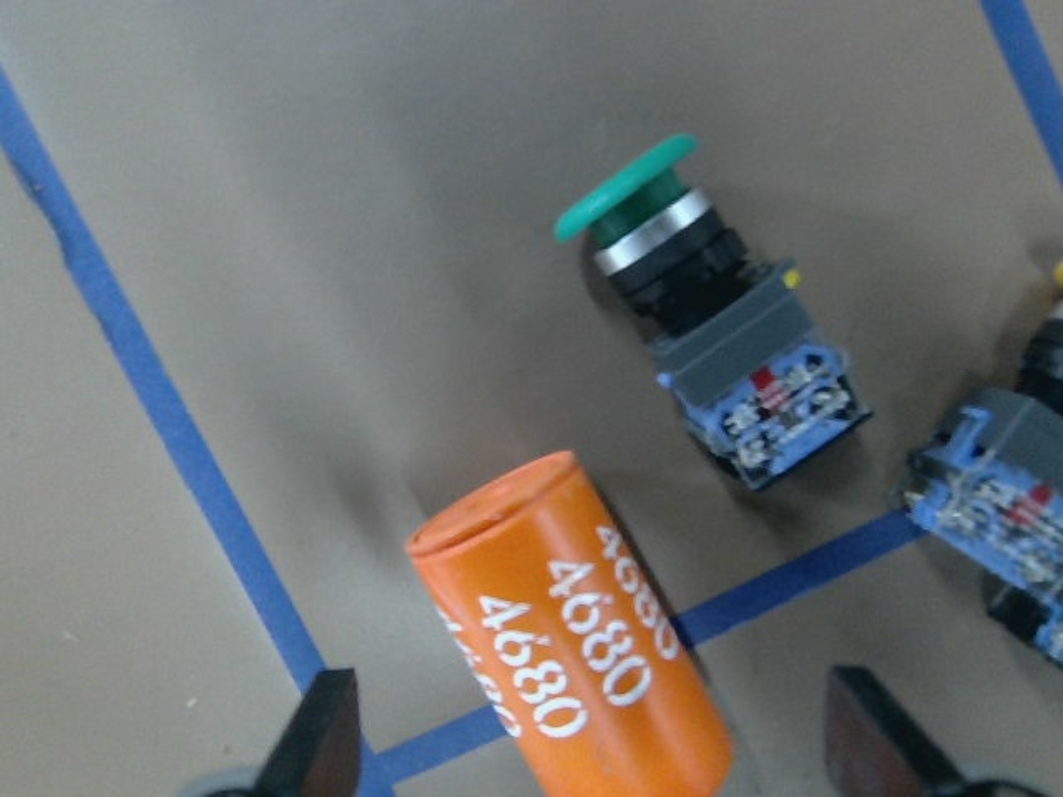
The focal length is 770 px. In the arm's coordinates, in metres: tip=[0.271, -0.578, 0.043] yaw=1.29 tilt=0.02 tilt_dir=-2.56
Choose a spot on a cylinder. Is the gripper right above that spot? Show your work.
Cylinder: at (555, 618)
Where the gripper would land: (594, 671)
Offset right in the picture ≈ -0.008 m
Offset up in the picture ≈ 0.011 m
Picture right, in the arm's axes = (cos(yaw), sin(yaw)) = (cos(1.29), sin(1.29)) = (0.277, 0.961)
Picture up, in the arm's axes = (-sin(yaw), cos(yaw)) = (-0.961, 0.277)
Move = offset right × picture right + offset up × picture up = -0.008 × (0.277, 0.961) + 0.011 × (-0.961, 0.277) = (-0.013, -0.005) m
New position = tip + move = (0.271, -0.578) + (-0.013, -0.005) = (0.258, -0.583) m
Length of the move = √((-0.013)² + (-0.005)²) = 0.014 m
Lined up (within 0.02 m)? 0.014 < 0.02, so yes
